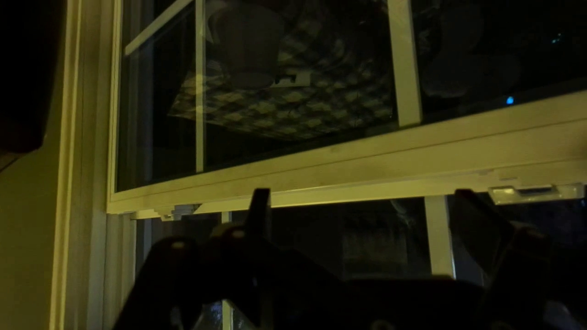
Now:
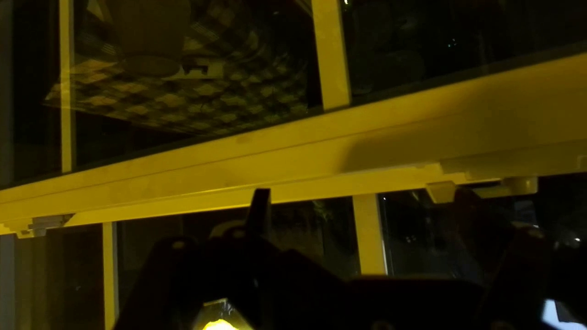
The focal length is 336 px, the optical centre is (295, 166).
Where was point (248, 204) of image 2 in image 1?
[337, 200]
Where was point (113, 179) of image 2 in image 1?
[235, 178]
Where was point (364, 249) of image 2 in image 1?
[434, 241]
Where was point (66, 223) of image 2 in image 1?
[195, 211]
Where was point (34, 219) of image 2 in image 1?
[175, 206]
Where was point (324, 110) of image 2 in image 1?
[399, 126]
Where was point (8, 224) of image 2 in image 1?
[156, 209]
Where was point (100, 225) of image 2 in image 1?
[220, 214]
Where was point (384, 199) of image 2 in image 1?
[453, 200]
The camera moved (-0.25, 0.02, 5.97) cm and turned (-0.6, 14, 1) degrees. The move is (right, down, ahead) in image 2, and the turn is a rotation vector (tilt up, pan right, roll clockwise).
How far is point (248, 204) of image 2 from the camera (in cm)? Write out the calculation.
In image 1: (337, 200)
Lens distortion: small
With the camera's turn undone = (337, 200) rotated by (0.6, -14, -1) degrees = (255, 196)
Parallax in y = 196 - 204 = -8 px, too small to triangulate
Depth by eye ≈ 23.6 cm
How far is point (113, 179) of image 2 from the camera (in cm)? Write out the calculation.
In image 1: (235, 178)
Lens distortion: small
With the camera's turn undone = (235, 178) rotated by (0.6, -14, -1) degrees = (145, 177)
Parallax in x = 145 - 113 = 32 px
Pixels from centre = 145 - 295 = -150 px
Depth = (focal length × move right - pixels from centre × move ahead) / parallax = (336 × (-0.25) - (-150) × 5.97) / 32 = (-84 - (-895.5)) / 32 = 811.5 / 32 = 25.4 cm
